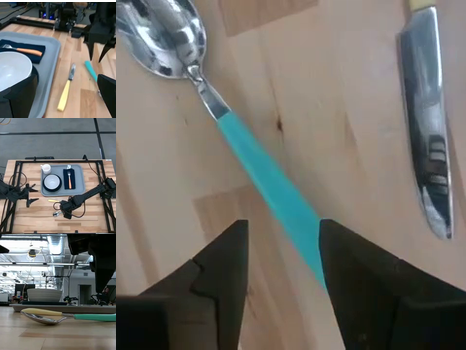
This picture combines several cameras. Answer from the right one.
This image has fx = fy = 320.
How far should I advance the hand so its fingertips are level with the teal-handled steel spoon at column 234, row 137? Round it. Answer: 5 centimetres
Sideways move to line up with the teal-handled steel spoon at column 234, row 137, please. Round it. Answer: left: 2 centimetres
